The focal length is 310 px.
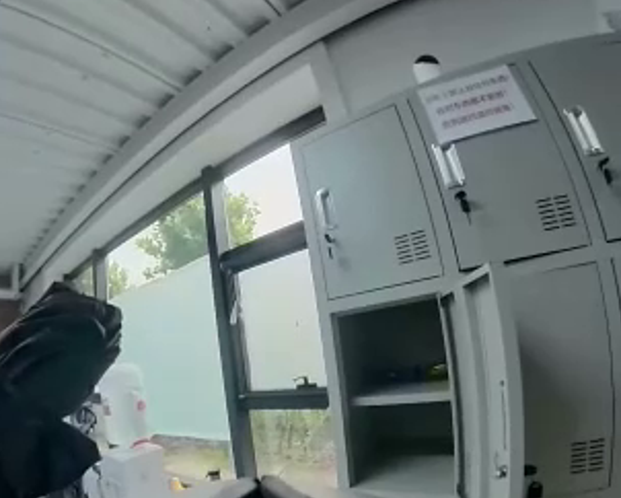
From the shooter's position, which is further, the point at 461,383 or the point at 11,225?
the point at 11,225

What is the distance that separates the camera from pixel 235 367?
160.7 cm

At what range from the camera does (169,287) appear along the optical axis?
2.089m

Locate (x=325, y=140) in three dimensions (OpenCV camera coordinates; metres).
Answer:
(0.042, -0.277, 0.813)

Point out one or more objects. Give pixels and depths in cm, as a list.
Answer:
- umbrella (27, 394): 13.6 cm

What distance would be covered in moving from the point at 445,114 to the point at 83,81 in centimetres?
187.2

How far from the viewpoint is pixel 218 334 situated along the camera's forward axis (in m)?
1.674

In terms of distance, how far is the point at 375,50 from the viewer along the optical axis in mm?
1356

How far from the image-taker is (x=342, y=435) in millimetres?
623

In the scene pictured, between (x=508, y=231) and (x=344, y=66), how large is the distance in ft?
3.863

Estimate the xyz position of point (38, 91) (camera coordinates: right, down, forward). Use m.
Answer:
(-1.489, -1.020, 1.376)

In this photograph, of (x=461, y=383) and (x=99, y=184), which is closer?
(x=461, y=383)

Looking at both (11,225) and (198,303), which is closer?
(198,303)

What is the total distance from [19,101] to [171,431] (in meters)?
2.421

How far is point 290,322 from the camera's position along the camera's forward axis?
1.568 meters

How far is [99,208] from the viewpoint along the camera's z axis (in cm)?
223.1

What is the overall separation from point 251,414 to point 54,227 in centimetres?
270.0

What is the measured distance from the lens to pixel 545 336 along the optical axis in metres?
0.503
